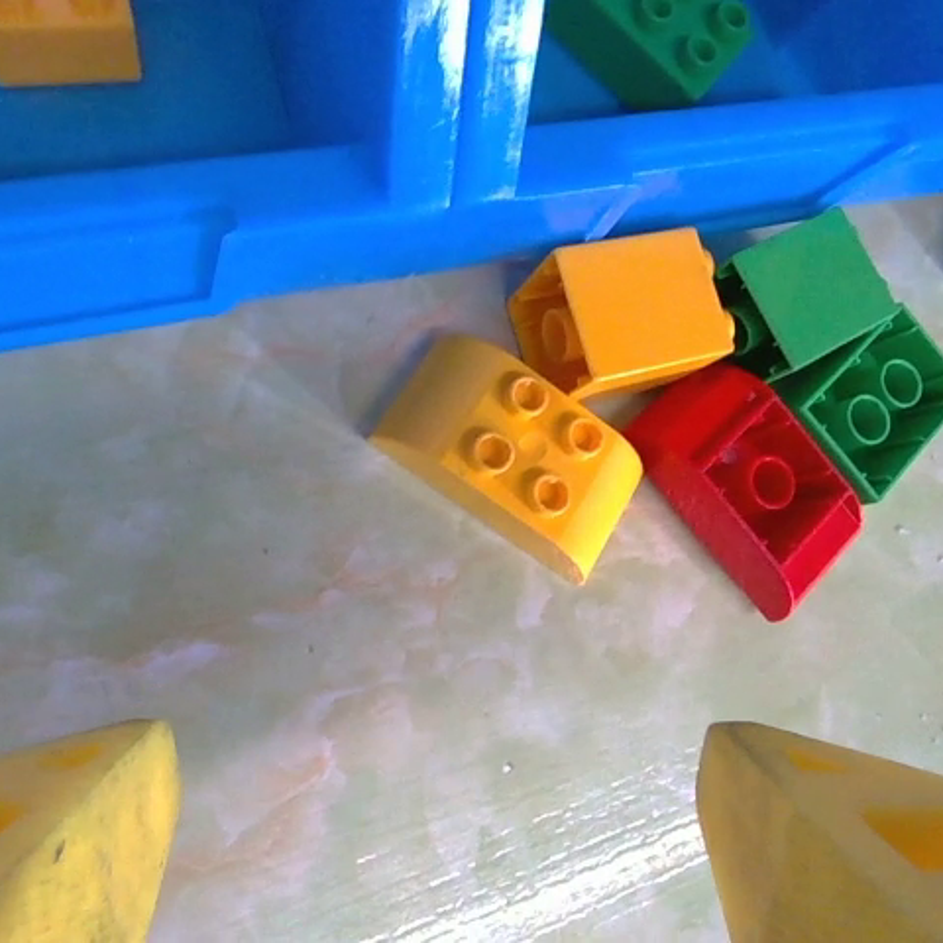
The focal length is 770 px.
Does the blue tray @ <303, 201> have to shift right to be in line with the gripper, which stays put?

Yes

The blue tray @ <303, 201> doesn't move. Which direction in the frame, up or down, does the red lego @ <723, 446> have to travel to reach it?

Up

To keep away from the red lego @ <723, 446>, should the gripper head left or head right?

Left

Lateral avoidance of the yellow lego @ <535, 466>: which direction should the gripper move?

Left

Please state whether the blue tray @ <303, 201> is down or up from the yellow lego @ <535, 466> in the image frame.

Up

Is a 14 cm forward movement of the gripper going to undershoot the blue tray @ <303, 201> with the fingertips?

No

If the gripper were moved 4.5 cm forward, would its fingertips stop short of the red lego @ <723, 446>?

Yes

